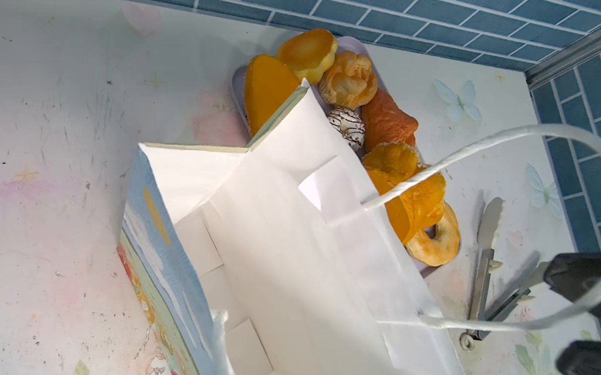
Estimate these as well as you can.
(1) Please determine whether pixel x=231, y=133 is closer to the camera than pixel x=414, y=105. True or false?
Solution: true
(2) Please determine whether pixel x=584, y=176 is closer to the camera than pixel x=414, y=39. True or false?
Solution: false
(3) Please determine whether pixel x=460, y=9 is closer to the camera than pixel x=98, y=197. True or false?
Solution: false
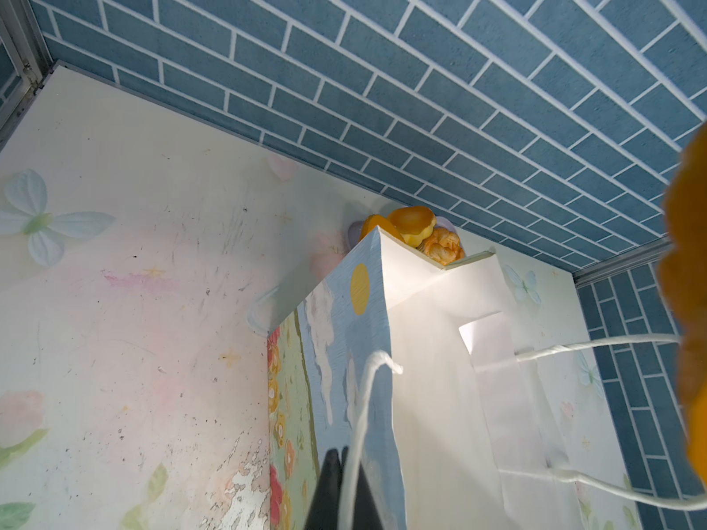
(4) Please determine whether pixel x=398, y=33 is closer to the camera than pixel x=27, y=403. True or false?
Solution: false
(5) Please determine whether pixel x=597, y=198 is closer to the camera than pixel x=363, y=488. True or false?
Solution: false
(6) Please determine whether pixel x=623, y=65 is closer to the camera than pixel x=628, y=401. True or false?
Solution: true
